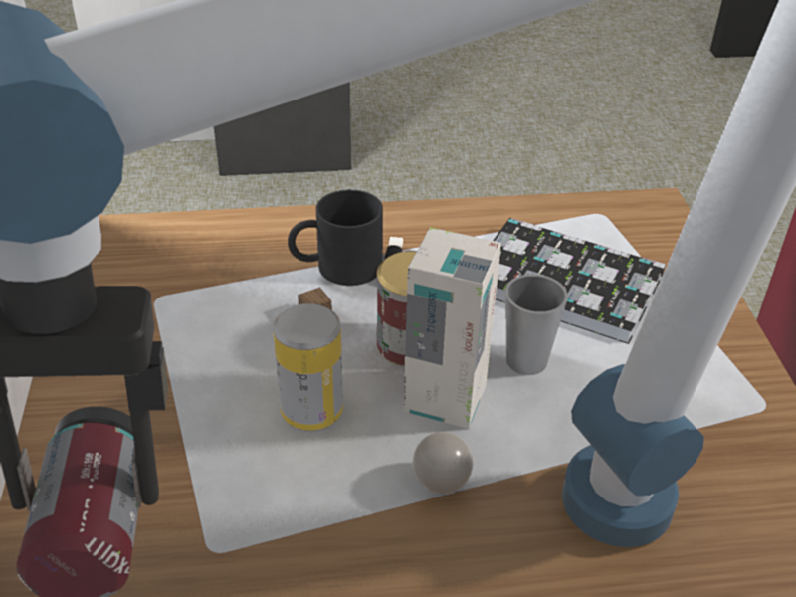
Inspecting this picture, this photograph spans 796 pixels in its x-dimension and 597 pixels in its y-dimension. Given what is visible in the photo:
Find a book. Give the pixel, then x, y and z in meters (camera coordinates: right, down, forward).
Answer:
[586,275], at (0.228, -0.028, 1.153)

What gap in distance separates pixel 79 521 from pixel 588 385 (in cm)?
46.7

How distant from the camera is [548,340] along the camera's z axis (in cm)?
101.4

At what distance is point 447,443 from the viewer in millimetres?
895

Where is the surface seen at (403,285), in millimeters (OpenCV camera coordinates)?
(6, -14, 991)

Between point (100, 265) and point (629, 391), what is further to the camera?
point (100, 265)

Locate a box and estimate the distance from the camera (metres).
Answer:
(449,325), 0.906 metres

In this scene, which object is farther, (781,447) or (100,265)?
(100,265)

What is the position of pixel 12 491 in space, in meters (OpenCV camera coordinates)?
(-0.232, 0.116, 0.573)

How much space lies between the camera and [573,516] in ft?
2.92

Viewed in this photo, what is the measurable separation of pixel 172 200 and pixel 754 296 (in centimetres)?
171.8

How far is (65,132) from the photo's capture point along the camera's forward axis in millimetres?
409

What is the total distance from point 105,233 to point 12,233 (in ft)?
2.75

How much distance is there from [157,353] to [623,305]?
0.70 m

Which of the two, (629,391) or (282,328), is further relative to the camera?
(282,328)

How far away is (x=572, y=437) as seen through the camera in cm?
98.0

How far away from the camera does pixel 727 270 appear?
0.71m

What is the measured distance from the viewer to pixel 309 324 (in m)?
0.92

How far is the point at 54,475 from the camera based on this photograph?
0.58m
